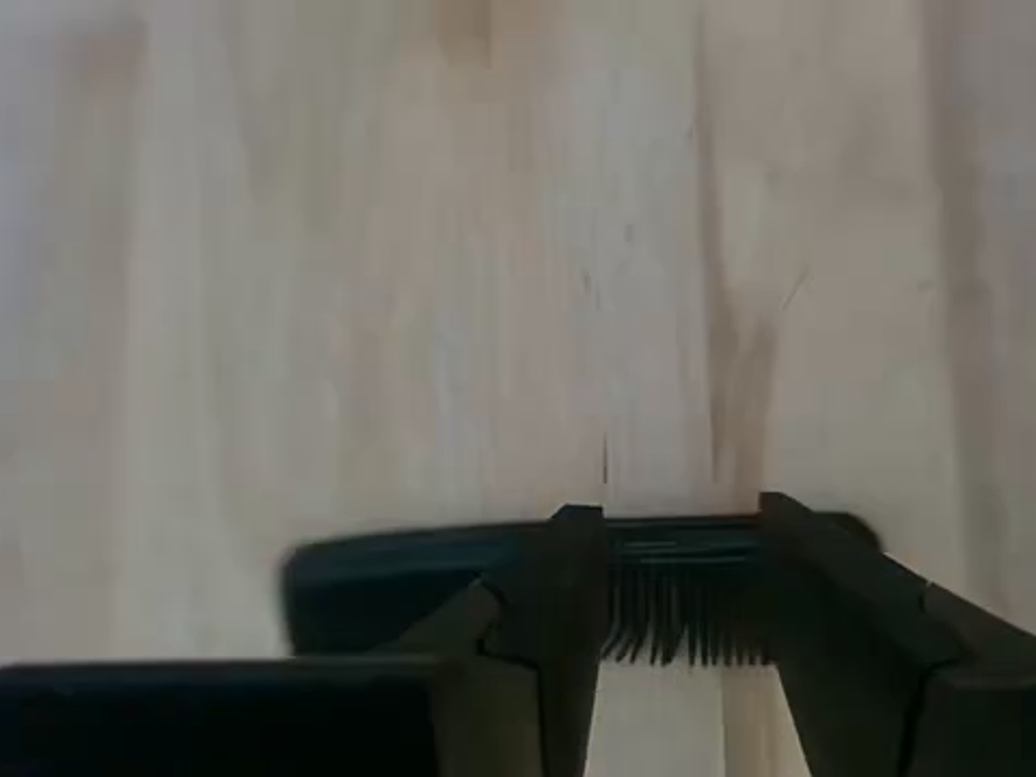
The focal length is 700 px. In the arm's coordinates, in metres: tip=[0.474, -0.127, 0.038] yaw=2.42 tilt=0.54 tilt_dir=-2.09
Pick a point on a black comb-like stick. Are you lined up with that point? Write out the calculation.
Black comb-like stick: pixel (659, 581)
Going straight down, the gripper lands at: (682, 517)
Offset right in the picture ≈ -0.005 m
Offset up in the picture ≈ -0.012 m
Picture right, in the arm's axes = (cos(yaw), sin(yaw)) = (cos(2.42), sin(2.42)) = (-0.751, 0.661)
Picture up, in the arm's axes = (-sin(yaw), cos(yaw)) = (-0.661, -0.751)
Move = offset right × picture right + offset up × picture up = -0.005 × (-0.751, 0.661) + (-0.012) × (-0.661, -0.751) = (0.012, 0.006) m
Goal = tip + move = (0.474, -0.127) + (0.012, 0.006) = (0.486, -0.121) m
Length of the move = √(0.012² + 0.006²) = 0.013 m
Lined up (within 0.02 m)? 0.013 < 0.02, so yes
